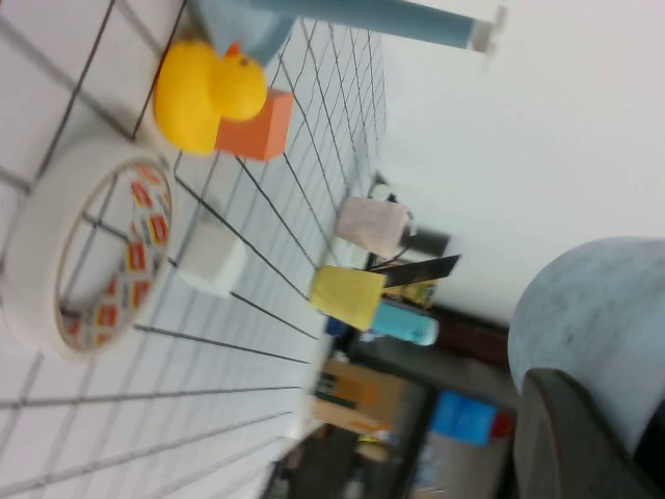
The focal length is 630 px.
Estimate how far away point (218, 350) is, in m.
0.503
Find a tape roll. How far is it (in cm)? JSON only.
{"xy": [52, 215], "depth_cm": 22.0}
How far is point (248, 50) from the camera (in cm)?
38.1
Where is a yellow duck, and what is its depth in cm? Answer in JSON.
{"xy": [204, 87], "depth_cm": 28.5}
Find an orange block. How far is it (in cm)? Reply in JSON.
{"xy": [260, 137], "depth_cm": 34.4}
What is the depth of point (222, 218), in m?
0.417
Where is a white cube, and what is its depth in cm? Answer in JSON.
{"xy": [211, 265], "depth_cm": 36.7}
